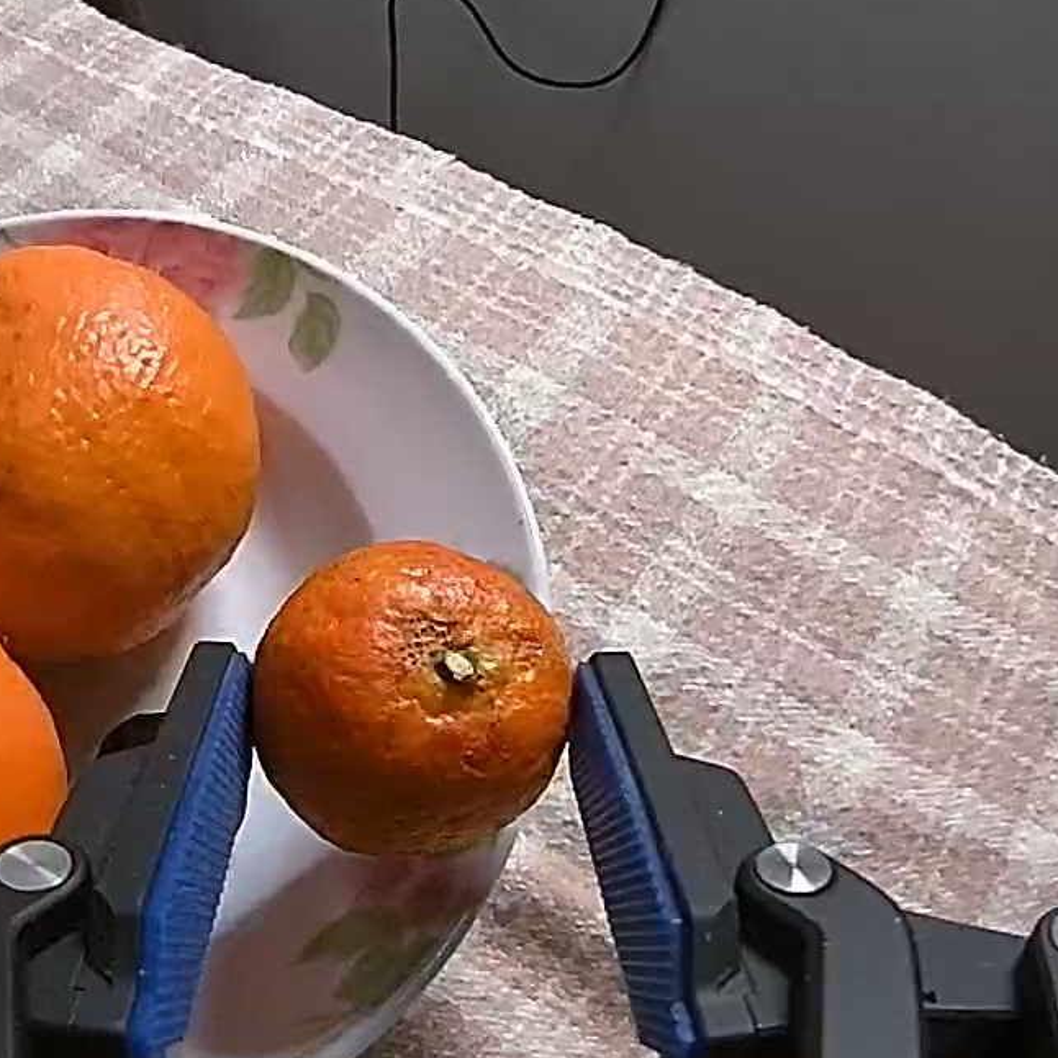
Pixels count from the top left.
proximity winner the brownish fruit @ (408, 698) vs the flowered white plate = the brownish fruit
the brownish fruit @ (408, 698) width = 0.036 m
